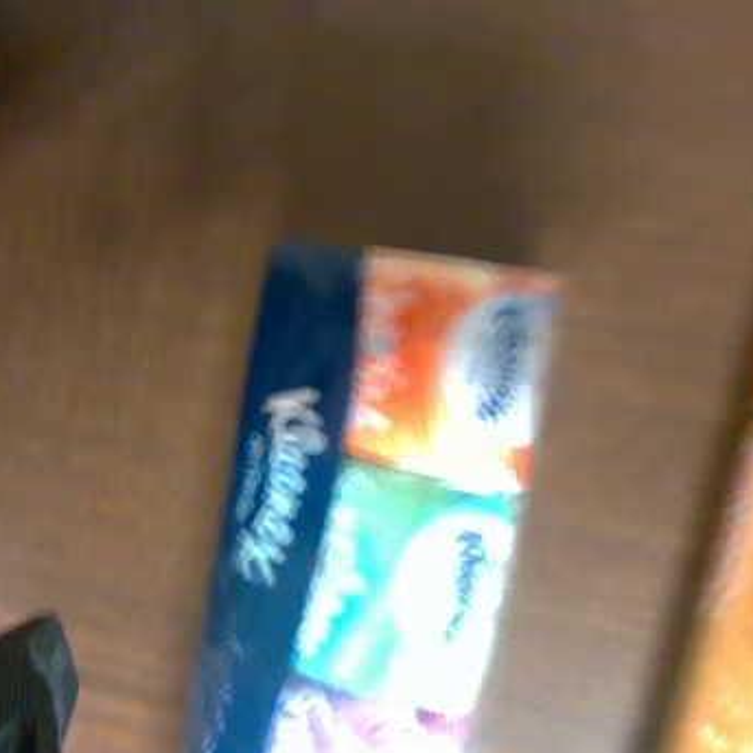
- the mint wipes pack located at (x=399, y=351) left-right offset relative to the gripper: Left by 0.010 m
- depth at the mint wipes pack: 0.164 m
